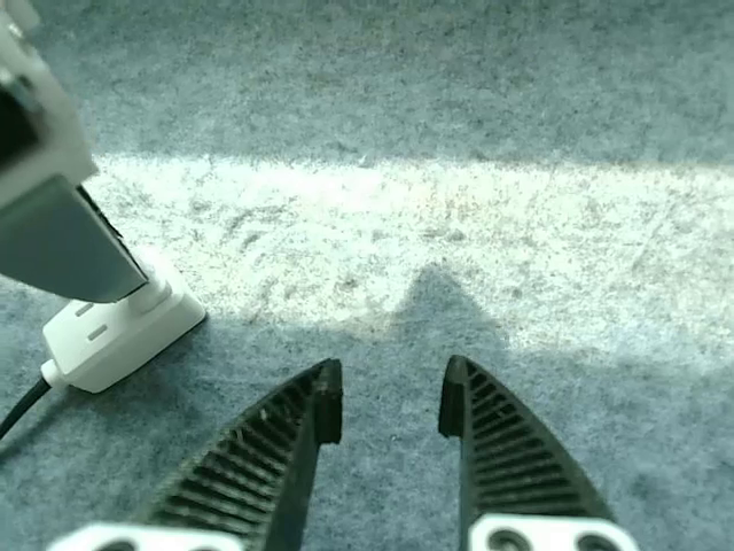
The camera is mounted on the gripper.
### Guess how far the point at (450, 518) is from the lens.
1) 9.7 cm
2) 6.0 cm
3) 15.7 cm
3) 15.7 cm

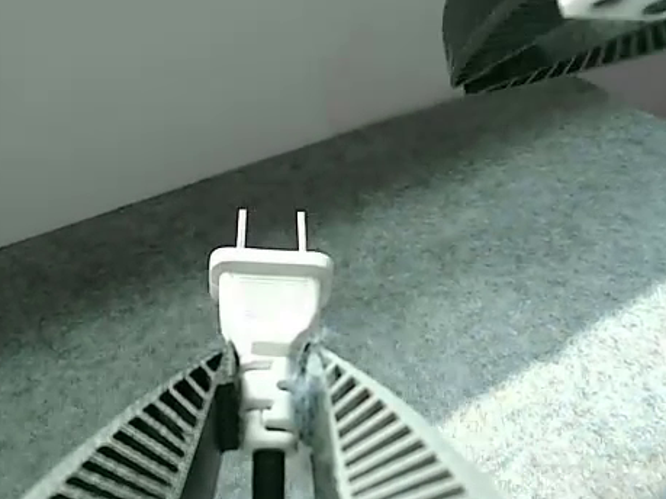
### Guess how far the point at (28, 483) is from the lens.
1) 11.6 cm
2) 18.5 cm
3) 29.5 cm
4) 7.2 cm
3) 29.5 cm

